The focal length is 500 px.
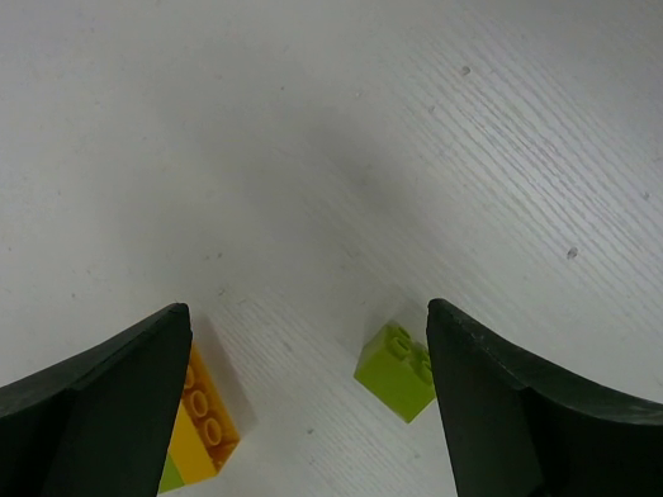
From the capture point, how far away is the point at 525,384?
8.4cm

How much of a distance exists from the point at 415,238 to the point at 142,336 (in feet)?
0.478

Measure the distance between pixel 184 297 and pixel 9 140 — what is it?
0.125m

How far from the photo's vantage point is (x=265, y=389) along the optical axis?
259 mm

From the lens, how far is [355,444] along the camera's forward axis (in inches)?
10.04

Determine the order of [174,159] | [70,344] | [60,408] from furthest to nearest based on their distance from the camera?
[70,344], [174,159], [60,408]

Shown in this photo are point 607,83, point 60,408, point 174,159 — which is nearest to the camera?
point 60,408

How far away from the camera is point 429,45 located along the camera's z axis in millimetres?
216

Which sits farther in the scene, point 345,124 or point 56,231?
point 56,231

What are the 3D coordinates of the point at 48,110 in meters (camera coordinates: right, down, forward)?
(-0.145, -0.071, 0.253)

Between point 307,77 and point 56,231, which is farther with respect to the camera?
point 56,231

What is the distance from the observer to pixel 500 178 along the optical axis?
22.0 cm

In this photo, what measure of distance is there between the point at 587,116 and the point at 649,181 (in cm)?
3.8

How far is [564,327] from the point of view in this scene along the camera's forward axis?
0.226m

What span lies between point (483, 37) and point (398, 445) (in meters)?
0.195

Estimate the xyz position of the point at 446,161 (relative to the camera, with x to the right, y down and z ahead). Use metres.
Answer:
(0.051, -0.039, 0.223)

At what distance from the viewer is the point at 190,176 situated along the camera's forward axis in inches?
9.67

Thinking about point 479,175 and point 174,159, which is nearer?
point 479,175

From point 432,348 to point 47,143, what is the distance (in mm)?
226

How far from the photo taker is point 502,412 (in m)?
0.087

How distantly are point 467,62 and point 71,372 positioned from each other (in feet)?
0.629

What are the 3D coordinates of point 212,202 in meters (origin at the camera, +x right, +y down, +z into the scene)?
(-0.059, -0.023, 0.246)

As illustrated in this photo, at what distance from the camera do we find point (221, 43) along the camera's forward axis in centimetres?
23.1
